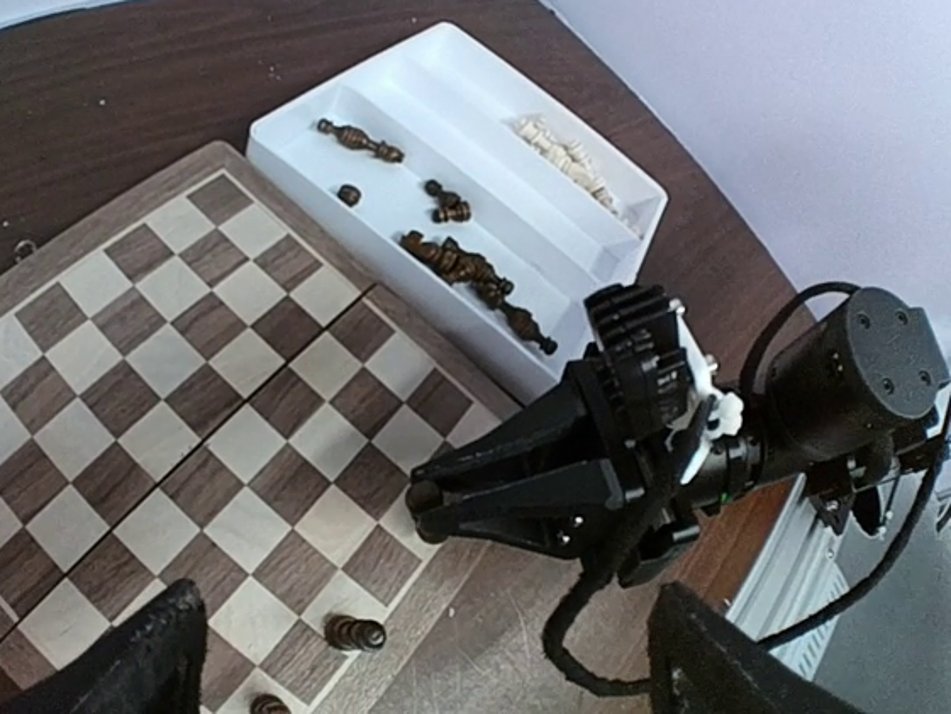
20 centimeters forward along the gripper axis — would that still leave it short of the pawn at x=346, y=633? no
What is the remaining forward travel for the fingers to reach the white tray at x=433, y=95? 441 millimeters
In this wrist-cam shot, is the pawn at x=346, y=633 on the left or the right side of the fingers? left
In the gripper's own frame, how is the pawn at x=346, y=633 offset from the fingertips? 34 millimeters left, 120 millimeters down, 79 millimeters forward
